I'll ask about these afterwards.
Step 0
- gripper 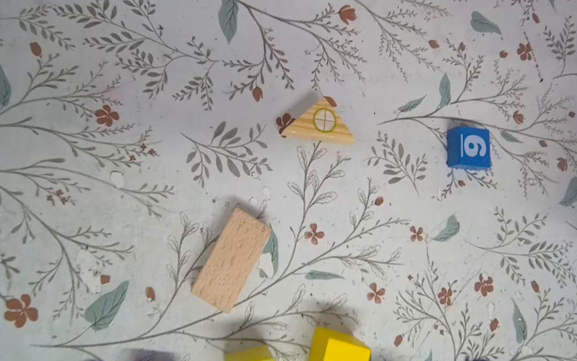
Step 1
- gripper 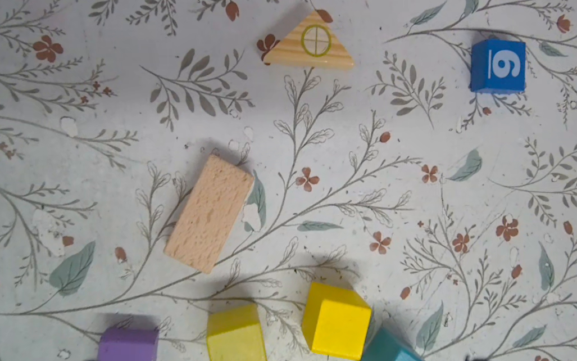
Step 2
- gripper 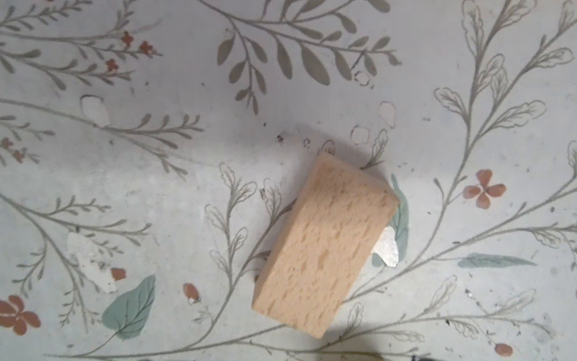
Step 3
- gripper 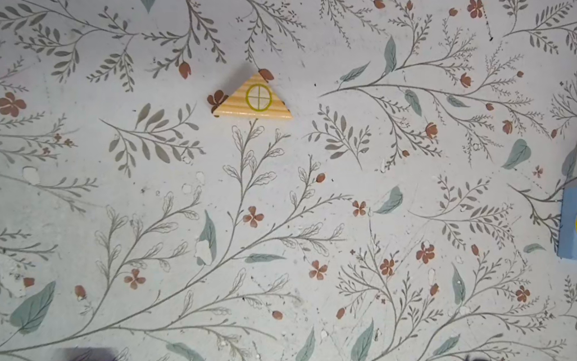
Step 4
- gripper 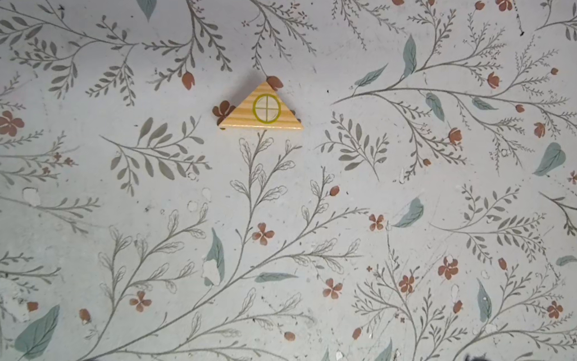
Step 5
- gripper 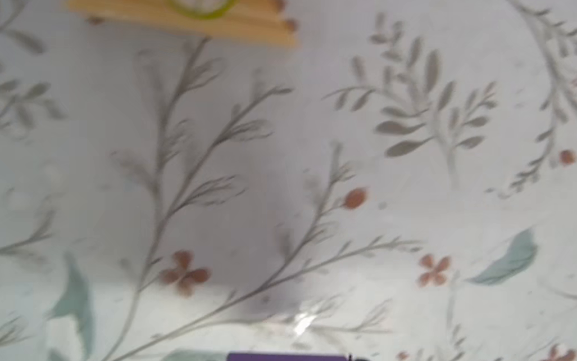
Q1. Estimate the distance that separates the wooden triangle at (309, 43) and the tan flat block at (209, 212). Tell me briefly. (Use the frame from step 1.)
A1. Just about 110 mm.

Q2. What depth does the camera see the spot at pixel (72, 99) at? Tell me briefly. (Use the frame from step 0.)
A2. It's roughly 262 mm from the lens.

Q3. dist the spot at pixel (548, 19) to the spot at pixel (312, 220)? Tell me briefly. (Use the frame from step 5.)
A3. It's about 95 mm.

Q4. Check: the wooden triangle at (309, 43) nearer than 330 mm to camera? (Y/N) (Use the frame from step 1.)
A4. Y.

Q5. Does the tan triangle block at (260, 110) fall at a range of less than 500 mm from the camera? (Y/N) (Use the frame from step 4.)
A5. Y.

